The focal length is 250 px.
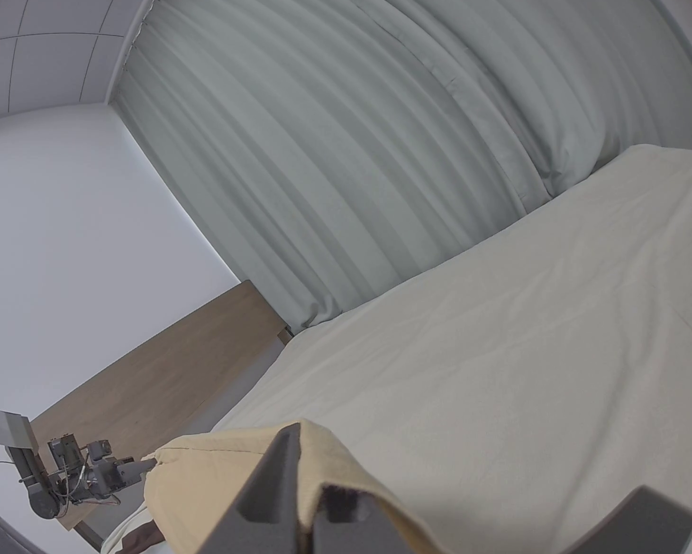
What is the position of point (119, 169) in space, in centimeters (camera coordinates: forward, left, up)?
(113.7, 144.8, 76.3)

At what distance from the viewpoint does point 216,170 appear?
1.236 metres

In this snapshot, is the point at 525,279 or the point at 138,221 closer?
the point at 525,279

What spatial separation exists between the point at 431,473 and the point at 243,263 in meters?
1.374

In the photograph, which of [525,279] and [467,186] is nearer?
[525,279]

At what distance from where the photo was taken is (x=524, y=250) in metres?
0.650

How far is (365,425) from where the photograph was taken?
1.408ft

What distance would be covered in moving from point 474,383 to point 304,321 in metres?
1.129

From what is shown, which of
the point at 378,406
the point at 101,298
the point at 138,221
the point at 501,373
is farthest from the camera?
the point at 138,221

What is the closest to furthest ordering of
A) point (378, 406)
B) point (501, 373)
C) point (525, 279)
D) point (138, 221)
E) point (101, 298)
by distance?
1. point (501, 373)
2. point (378, 406)
3. point (525, 279)
4. point (101, 298)
5. point (138, 221)

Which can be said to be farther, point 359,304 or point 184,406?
point 359,304

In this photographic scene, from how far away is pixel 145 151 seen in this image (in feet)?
4.233

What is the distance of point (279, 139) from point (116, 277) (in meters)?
1.067

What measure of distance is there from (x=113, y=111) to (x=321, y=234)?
2088 millimetres

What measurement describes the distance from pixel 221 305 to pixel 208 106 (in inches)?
45.13

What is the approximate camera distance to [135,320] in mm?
888

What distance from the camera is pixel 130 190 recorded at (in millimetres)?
1144

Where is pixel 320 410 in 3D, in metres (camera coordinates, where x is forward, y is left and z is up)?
(0.563, 0.056, -0.334)

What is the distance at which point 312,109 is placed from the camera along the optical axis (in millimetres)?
972

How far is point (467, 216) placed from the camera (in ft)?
3.232

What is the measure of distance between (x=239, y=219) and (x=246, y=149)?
0.389 meters

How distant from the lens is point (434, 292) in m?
0.822

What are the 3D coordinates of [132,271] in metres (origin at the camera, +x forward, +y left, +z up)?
(0.979, 1.097, 0.054)
